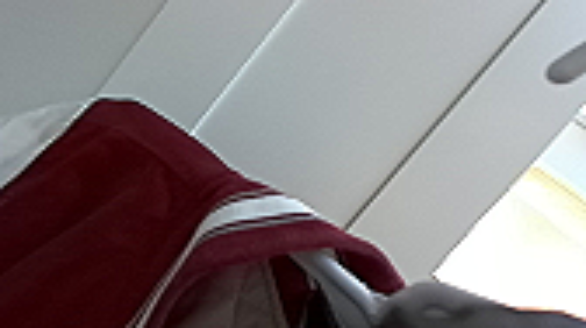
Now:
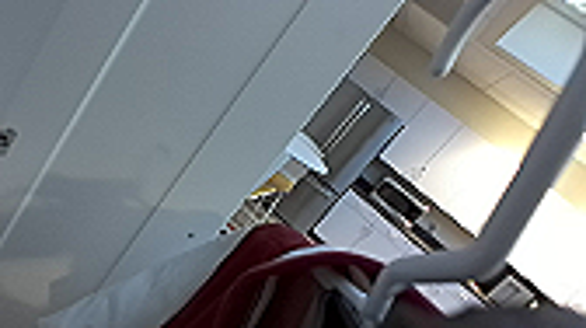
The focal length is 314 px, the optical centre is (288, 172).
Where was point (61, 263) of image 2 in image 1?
out of view
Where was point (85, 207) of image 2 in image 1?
out of view
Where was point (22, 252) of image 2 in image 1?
out of view
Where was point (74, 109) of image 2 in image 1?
out of view
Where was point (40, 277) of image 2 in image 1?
out of view
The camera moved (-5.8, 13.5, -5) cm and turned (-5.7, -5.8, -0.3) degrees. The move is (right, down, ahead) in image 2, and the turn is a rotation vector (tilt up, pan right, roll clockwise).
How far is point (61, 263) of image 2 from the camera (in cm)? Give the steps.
In image 1: out of view, so can't triangulate
Depth ≈ 56.6 cm
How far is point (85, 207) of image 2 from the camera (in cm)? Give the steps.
In image 1: out of view, so can't triangulate
Depth ≈ 53.8 cm
